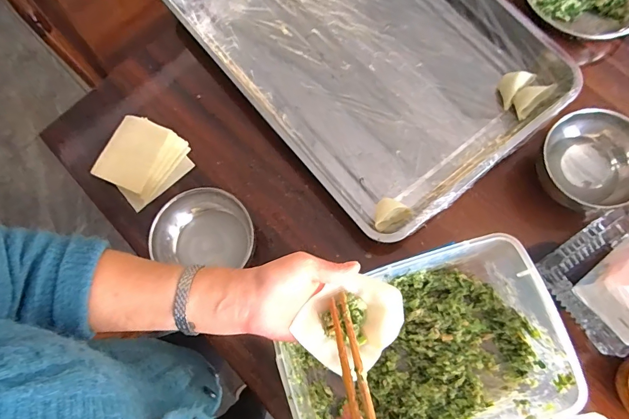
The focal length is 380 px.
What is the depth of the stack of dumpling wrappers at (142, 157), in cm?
58.1
